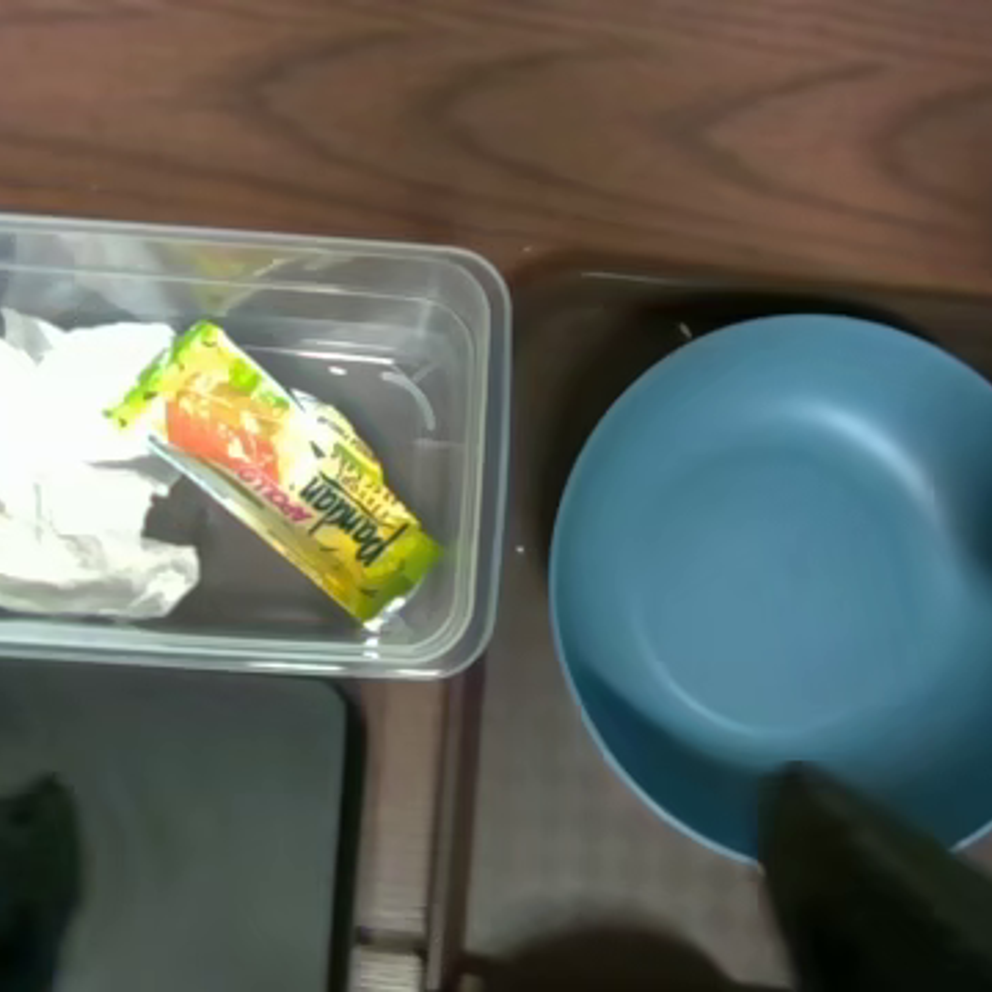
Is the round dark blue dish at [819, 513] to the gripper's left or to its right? Right.
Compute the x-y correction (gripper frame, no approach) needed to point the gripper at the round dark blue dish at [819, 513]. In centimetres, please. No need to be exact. 17 cm to the right, 10 cm down.
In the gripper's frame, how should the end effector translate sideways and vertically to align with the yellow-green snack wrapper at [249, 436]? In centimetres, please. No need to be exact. 6 cm to the left, 6 cm down.
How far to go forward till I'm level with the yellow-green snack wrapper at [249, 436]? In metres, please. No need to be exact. 0.25 m.
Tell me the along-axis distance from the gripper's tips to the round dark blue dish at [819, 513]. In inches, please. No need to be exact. 10 in.
